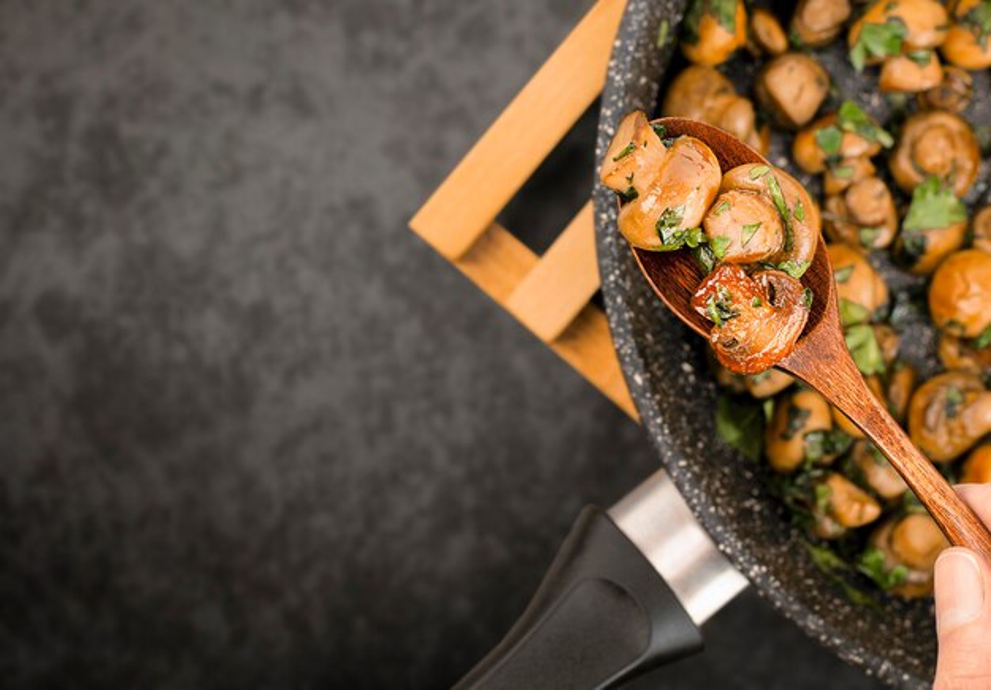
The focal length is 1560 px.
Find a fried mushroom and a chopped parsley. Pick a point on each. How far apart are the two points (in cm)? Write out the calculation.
Fried mushroom: at (751, 315), depth ≈ 41.7 cm
Chopped parsley: at (934, 208), depth ≈ 52.7 cm
Offset in the image plane ≈ 8.9 cm
Depth offset = 52.7 - 41.7 = 11.0 cm
Distance = √(offset in the image plane² + depth offset²) = √(8.9² + 11.0²) = 14.1 cm
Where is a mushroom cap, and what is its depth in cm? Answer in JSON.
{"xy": [936, 152], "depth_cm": 52.3}
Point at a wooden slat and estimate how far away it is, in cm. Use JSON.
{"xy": [577, 339], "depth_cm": 54.8}
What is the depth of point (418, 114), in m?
0.69
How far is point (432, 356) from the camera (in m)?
0.69
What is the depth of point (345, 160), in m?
0.69
